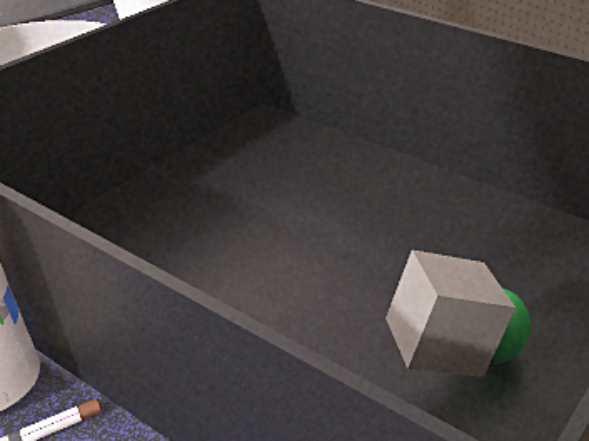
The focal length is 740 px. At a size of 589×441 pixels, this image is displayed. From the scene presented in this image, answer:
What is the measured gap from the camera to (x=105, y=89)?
539 millimetres

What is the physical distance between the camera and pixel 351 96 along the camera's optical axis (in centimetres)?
59.6

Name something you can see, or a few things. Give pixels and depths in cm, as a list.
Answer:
- cube (448, 314): 33.8 cm

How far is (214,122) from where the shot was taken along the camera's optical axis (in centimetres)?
63.3

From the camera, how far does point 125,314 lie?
1.131 ft

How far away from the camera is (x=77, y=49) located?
0.510 metres

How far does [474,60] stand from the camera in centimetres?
50.0

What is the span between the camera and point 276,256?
1.633 ft

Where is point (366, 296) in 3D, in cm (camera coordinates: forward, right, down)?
(45.9, 4.6, 4.7)

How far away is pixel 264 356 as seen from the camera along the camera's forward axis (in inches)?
11.12
